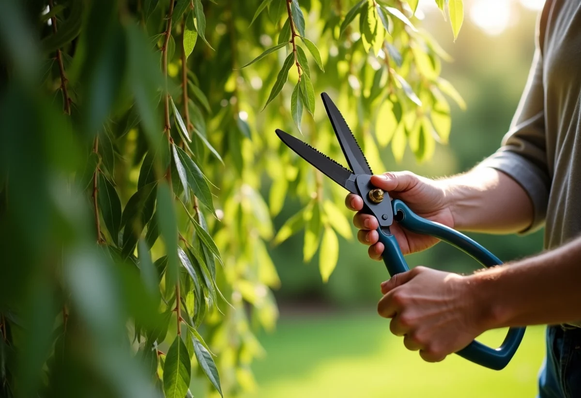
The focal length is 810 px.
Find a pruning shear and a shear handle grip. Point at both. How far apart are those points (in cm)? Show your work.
Pruning shear: at (399, 215), depth ≈ 88.7 cm
Shear handle grip: at (470, 249), depth ≈ 86.3 cm
Difference in the image plane ≈ 8.1 cm
Depth difference = 88.7 - 86.3 = 2.4 cm
Total distance = sqrt(difference in the image plane^2 + depth difference^2) = sqrt(8.1^2 + 2.4^2) = 8.4 cm
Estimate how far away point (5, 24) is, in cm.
53.5
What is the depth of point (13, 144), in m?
0.526
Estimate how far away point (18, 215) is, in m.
0.517
